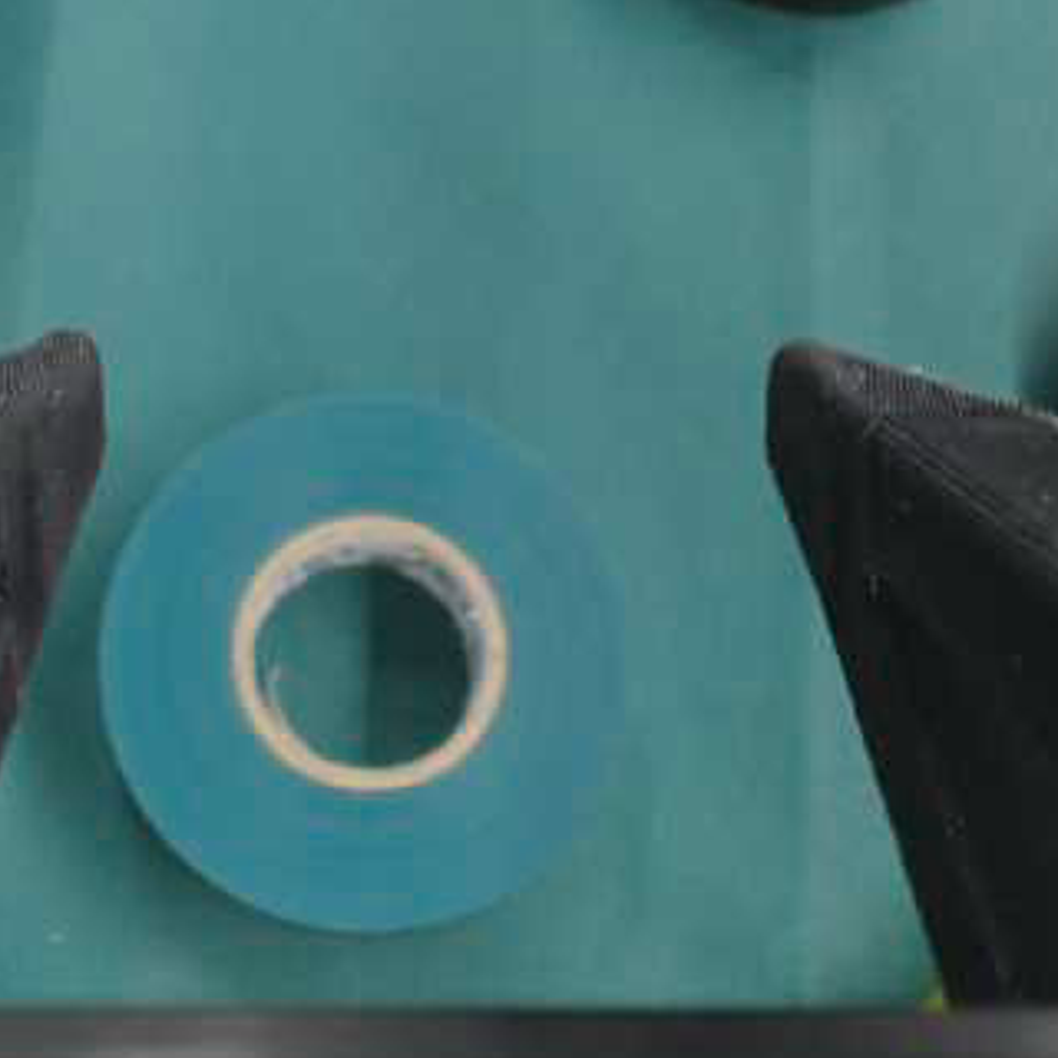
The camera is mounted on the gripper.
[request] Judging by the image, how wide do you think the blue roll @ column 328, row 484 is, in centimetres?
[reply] 7.0 centimetres
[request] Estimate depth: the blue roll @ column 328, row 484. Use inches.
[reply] 11.5 inches
